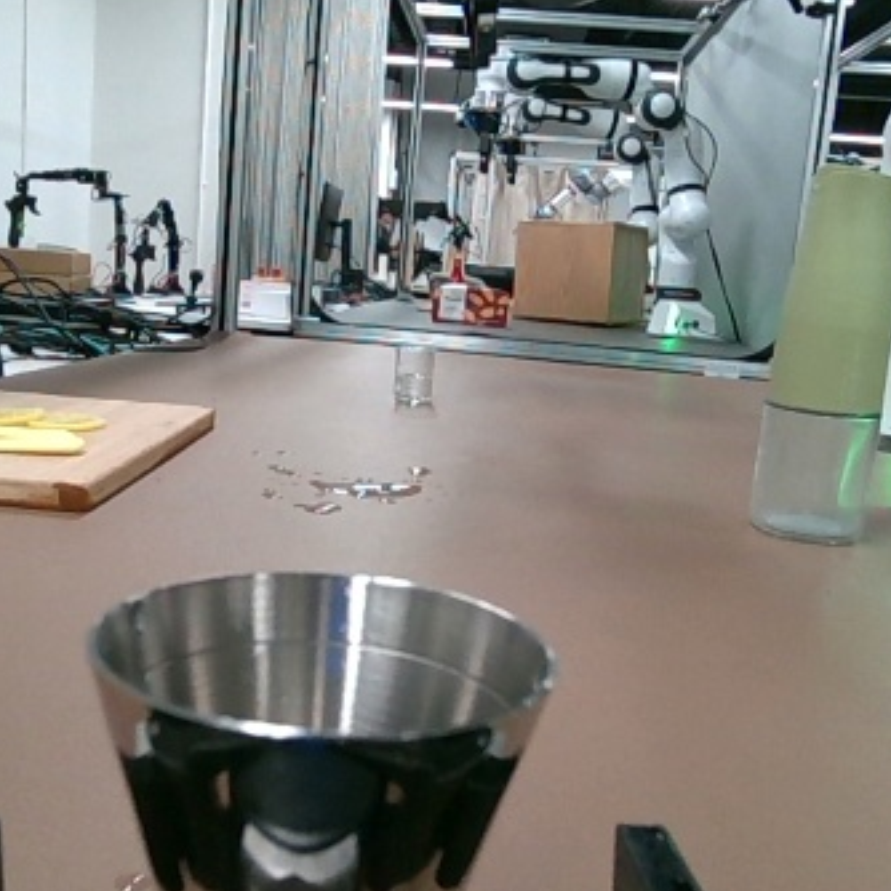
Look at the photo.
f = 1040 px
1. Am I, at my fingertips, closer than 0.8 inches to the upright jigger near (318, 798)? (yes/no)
No.
